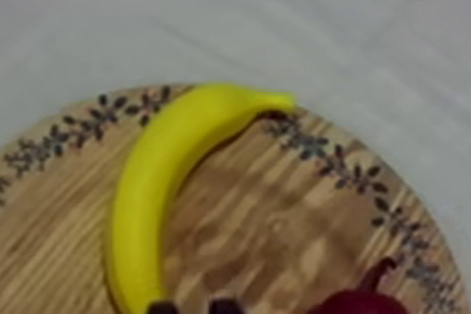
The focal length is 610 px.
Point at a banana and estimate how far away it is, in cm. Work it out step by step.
Location: (203, 119)
Endpoints: (109, 283), (241, 85)
Span in the image = √((241 − 109)² + (283 − 85)²) = 238 px
Real span ≈ 13.1 cm
Depth = focal length × real span ÷ span in the image = 610 × 13.1 ÷ 238 = 33.6 cm
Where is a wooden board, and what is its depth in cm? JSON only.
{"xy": [295, 208], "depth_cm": 33.3}
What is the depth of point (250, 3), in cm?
40.1
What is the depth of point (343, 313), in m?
0.282
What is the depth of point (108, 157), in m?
0.350
